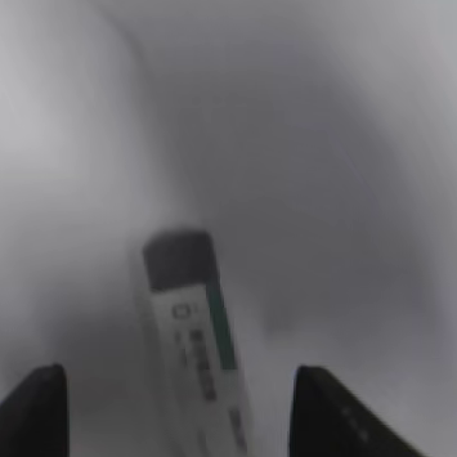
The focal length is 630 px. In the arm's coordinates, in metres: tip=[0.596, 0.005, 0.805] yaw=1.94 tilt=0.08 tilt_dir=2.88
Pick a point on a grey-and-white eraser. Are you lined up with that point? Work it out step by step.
Grey-and-white eraser: pixel (209, 407)
Spot straight below the gripper: (172, 359)
Error right in the picture ≈ 0.008 m
Error up in the picture ≈ -0.012 m
Picture right, in the arm's axes = (cos(yaw), sin(yaw)) = (cos(1.94), sin(1.94)) = (-0.361, 0.933)
Picture up, in the arm's axes = (-sin(yaw), cos(yaw)) = (-0.933, -0.361)
Move = error right × picture right + error up × picture up = 0.008 × (-0.361, 0.933) + (-0.012) × (-0.933, -0.361) = (0.008, 0.012) m
New position = tip + move = (0.596, 0.005) + (0.008, 0.012) = (0.604, 0.017) m
Length of the move = √(0.008² + 0.012²) = 0.014 m
Lined up (within 0.02 m)? 0.014 < 0.02, so yes
